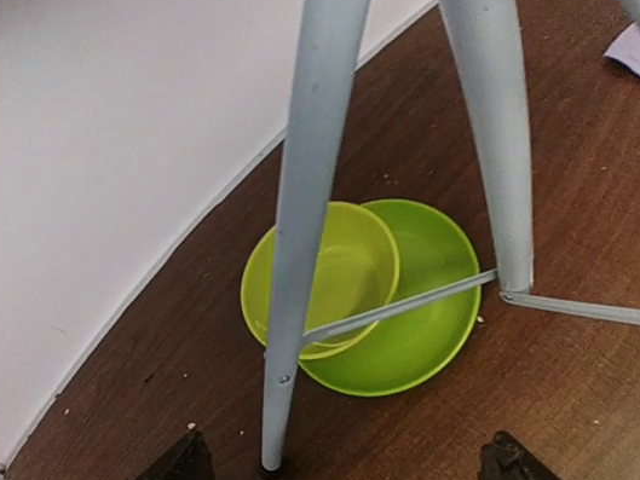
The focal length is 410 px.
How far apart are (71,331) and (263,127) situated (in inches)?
13.38

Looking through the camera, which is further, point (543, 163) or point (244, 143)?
point (244, 143)

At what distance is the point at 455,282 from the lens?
0.868 feet

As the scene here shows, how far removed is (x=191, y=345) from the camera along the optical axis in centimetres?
35.8

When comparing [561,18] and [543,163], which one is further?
[561,18]

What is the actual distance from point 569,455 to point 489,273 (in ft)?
0.42

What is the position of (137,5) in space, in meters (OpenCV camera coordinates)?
(-0.169, -0.214, 0.306)

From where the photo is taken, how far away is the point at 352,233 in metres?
0.30

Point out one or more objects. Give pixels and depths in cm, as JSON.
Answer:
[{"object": "lime-green bowl", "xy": [332, 264], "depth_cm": 31.2}, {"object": "tripod legs", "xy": [307, 209], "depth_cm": 10.1}]

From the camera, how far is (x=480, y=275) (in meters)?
0.25

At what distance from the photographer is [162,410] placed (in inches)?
13.30

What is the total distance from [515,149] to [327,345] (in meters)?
0.17

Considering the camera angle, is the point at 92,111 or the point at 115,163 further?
the point at 115,163

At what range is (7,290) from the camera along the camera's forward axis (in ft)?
1.16

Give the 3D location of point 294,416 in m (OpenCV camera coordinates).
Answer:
(-0.020, 0.131, 0.284)

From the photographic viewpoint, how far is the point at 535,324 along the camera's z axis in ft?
0.79

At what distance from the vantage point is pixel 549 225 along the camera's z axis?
266 mm

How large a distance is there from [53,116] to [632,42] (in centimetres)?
57.1
